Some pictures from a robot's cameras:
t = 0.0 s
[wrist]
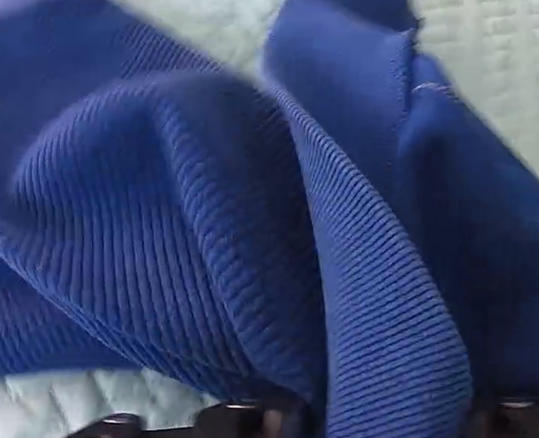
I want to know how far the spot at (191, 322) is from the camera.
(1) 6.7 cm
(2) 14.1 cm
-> 2
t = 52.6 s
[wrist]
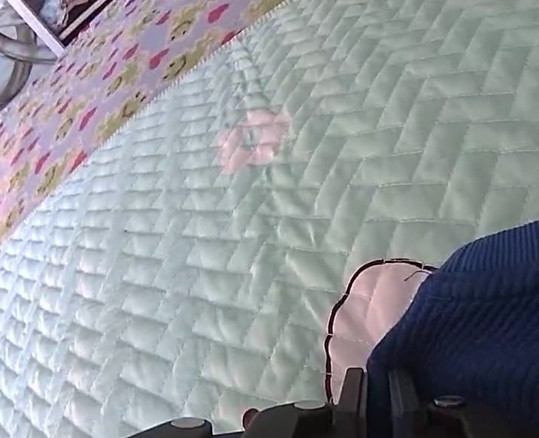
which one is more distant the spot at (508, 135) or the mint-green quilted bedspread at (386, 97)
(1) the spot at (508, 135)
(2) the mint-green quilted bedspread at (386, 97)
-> 2
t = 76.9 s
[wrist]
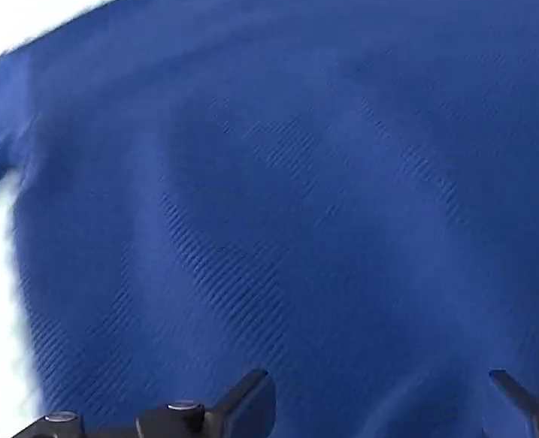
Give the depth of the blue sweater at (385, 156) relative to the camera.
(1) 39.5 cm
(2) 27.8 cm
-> 2
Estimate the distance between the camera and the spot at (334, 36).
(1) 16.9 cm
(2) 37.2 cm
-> 2
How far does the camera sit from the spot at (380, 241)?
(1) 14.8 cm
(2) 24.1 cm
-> 2
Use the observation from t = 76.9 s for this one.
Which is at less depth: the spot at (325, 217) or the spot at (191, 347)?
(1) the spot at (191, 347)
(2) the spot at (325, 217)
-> 1
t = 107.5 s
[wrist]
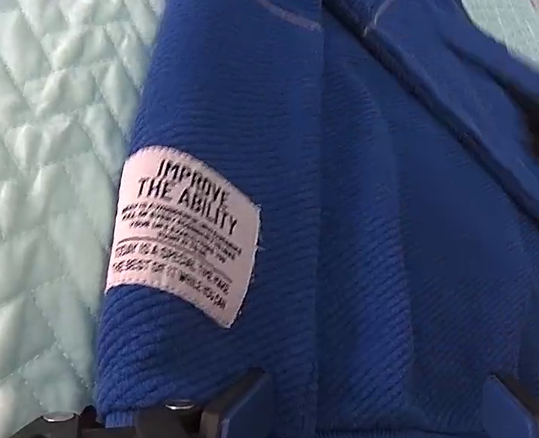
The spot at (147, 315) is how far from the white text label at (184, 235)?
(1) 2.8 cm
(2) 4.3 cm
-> 1
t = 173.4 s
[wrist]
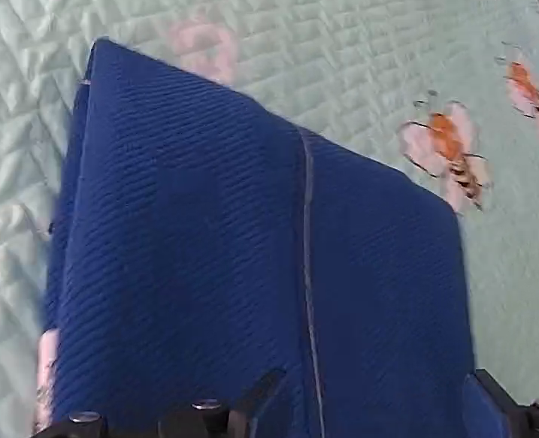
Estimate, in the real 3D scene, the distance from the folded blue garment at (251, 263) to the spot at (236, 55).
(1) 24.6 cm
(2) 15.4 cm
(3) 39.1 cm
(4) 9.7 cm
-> 2
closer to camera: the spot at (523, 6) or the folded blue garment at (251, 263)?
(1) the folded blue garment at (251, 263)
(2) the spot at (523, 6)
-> 1
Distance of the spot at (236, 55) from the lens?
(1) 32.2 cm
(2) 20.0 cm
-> 1
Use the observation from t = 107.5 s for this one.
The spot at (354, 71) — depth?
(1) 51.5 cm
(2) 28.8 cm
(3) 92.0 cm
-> 2
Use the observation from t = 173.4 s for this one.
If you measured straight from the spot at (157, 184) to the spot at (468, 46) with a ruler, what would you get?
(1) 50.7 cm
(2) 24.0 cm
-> 1
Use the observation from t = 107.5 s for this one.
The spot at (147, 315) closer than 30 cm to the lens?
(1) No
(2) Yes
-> 2
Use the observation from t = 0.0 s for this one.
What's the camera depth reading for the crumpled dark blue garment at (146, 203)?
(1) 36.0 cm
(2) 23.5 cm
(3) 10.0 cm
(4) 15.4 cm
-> 4
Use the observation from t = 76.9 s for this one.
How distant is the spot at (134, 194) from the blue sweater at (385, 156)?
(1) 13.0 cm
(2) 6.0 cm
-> 1
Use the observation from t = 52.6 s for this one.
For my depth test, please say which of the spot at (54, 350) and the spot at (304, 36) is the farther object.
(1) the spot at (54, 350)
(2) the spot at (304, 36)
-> 2
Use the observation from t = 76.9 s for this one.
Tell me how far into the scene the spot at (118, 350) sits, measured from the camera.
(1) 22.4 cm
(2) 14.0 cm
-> 1
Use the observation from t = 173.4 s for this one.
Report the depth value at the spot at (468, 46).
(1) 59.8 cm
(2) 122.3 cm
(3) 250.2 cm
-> 1
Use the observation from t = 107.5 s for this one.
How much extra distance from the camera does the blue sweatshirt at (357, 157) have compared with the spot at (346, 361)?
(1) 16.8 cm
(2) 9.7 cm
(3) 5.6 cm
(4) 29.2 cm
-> 3
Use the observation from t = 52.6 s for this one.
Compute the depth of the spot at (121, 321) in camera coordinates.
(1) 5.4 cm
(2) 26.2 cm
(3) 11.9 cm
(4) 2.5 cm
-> 2
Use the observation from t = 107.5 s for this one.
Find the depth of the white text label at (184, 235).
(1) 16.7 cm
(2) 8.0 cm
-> 1
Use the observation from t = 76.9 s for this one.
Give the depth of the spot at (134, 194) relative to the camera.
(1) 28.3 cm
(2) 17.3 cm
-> 1
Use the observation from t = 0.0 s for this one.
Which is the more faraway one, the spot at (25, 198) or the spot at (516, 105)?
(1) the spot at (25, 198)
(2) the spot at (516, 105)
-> 2
